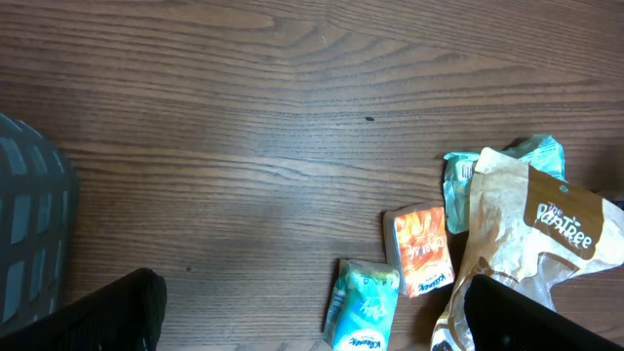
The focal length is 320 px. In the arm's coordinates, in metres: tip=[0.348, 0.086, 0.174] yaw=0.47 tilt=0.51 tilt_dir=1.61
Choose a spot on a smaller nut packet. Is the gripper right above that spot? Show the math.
Smaller nut packet: at (414, 233)
Where the gripper would land: (263, 216)
Gap right in the image ≈ 0.129 m
Gap up in the image ≈ -0.015 m
Image right, in the arm's axes = (cos(yaw), sin(yaw)) = (cos(0.47), sin(0.47)) = (0.892, 0.453)
Image up, in the arm's axes = (-sin(yaw), cos(yaw)) = (-0.453, 0.892)
Move = gap right × image right + gap up × image up = 0.129 × (0.892, 0.453) + (-0.015) × (-0.453, 0.892) = (0.122, 0.045) m
Target = tip + move = (0.348, 0.086) + (0.122, 0.045) = (0.470, 0.131) m
Distance to move = √(0.122² + 0.045²) = 0.130 m
Lined up (within 0.02 m)? 0.130 ≥ 0.02, so no
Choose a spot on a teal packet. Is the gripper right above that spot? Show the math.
Teal packet: at (365, 296)
Where the gripper would land: (263, 216)
Gap right in the image ≈ 0.080 m
Gap up in the image ≈ -0.064 m
Image right, in the arm's axes = (cos(yaw), sin(yaw)) = (cos(0.47), sin(0.47)) = (0.892, 0.453)
Image up, in the arm's axes = (-sin(yaw), cos(yaw)) = (-0.453, 0.892)
Move = gap right × image right + gap up × image up = 0.080 × (0.892, 0.453) + (-0.064) × (-0.453, 0.892) = (0.100, -0.021) m
Target = tip + move = (0.348, 0.086) + (0.100, -0.021) = (0.448, 0.065) m
Distance to move = √(0.100² + (-0.021)²) = 0.102 m
Lined up (within 0.02 m)? 0.102 ≥ 0.02, so no
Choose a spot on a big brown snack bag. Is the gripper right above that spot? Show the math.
Big brown snack bag: at (547, 237)
Where the gripper would land: (263, 216)
Gap right in the image ≈ 0.224 m
Gap up in the image ≈ -0.014 m
Image right, in the arm's axes = (cos(yaw), sin(yaw)) = (cos(0.47), sin(0.47)) = (0.892, 0.453)
Image up, in the arm's axes = (-sin(yaw), cos(yaw)) = (-0.453, 0.892)
Move = gap right × image right + gap up × image up = 0.224 × (0.892, 0.453) + (-0.014) × (-0.453, 0.892) = (0.206, 0.089) m
Target = tip + move = (0.348, 0.086) + (0.206, 0.089) = (0.554, 0.175) m
Distance to move = √(0.206² + 0.089²) = 0.224 m
Lined up (within 0.02 m)? 0.224 ≥ 0.02, so no
